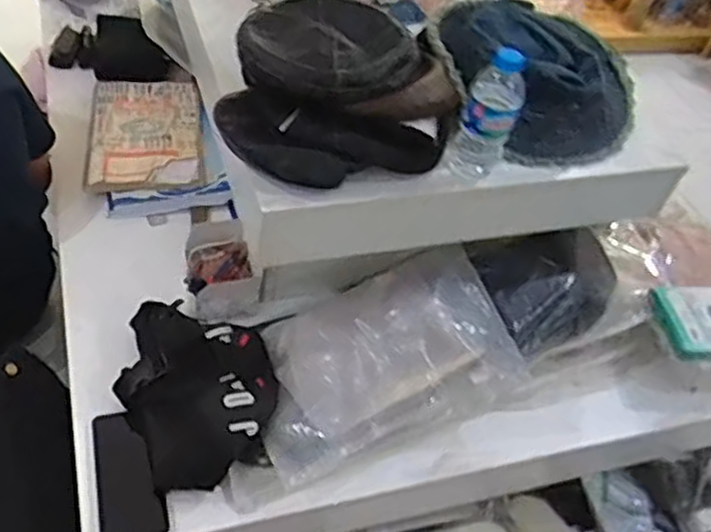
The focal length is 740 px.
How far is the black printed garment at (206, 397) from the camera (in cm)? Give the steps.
Endpoints: (165, 303), (165, 493)
Physical size ~ 24.7 cm
Size in pixels = 493 - 303 = 190 px
Distance = focal length * physical size / size in pixels = 740 * 24.7 / 190 = 96.2 cm
